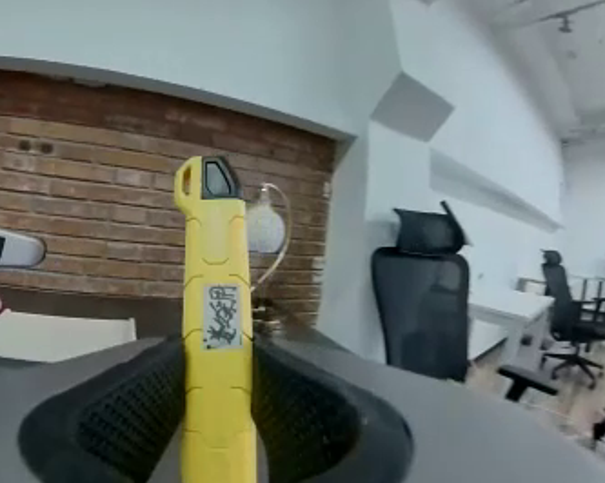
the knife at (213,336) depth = 4in
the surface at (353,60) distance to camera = 41in
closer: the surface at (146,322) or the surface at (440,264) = the surface at (146,322)
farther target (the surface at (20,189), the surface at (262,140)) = the surface at (262,140)
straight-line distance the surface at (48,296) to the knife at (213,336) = 32in
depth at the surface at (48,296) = 22in
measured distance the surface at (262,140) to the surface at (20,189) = 33in
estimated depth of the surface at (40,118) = 20in
